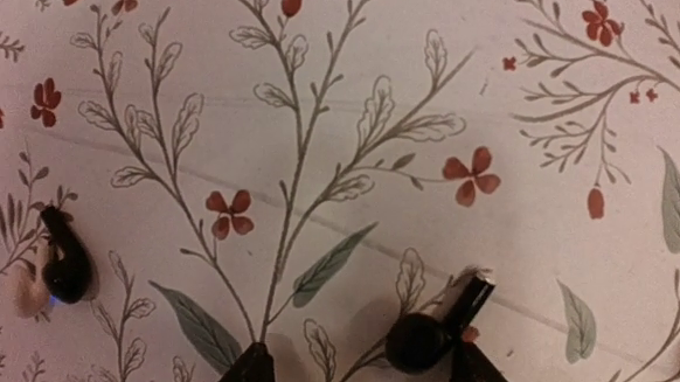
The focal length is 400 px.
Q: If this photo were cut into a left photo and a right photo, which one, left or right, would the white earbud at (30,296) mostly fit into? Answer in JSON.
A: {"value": "left"}
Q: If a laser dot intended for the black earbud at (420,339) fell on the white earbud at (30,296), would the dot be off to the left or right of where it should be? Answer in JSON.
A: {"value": "left"}
